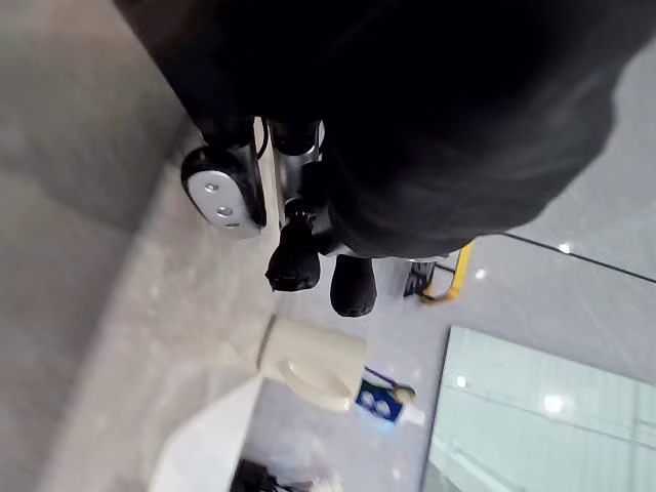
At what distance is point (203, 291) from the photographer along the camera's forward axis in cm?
10.5

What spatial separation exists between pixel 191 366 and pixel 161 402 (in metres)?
0.016

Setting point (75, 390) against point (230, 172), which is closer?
point (75, 390)

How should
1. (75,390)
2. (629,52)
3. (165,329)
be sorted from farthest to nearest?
(165,329) → (75,390) → (629,52)

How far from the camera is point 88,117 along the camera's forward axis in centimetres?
6.6

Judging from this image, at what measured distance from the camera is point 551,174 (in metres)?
0.054

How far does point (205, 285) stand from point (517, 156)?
96 mm

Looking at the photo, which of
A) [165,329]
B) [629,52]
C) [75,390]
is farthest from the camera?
[165,329]

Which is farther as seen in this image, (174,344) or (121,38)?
(174,344)

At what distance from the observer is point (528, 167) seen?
5.1 centimetres

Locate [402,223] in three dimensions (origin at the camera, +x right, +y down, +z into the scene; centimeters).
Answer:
(1.4, -0.7, 6.6)

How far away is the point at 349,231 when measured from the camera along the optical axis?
0.078 metres

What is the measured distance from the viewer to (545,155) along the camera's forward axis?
50 mm

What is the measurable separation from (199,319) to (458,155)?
0.316 ft

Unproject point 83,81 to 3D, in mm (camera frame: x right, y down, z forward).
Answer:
(-52, -36, 63)

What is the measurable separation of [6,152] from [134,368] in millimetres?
53

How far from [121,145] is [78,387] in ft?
0.184

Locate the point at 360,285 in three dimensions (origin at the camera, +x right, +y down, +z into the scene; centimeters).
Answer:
(0.9, 1.1, 12.5)

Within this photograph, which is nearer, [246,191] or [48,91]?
[48,91]

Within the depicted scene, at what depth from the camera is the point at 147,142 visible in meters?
0.085

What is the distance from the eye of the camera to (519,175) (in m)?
0.053

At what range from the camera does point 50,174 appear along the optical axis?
0.062 meters

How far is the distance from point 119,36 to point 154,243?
46 mm
